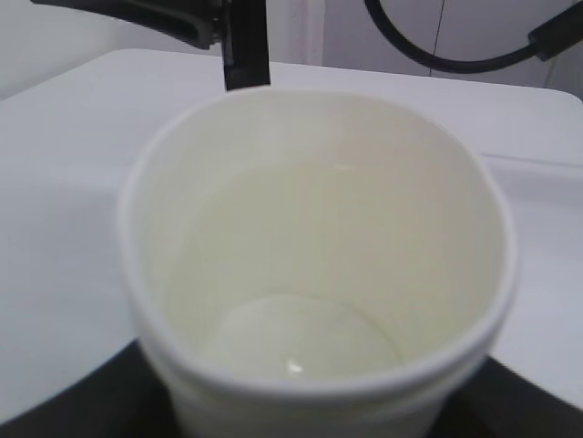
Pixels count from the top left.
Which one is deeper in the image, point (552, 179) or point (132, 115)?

point (132, 115)

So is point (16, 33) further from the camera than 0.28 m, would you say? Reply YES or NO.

YES

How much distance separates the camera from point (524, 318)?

0.227 m

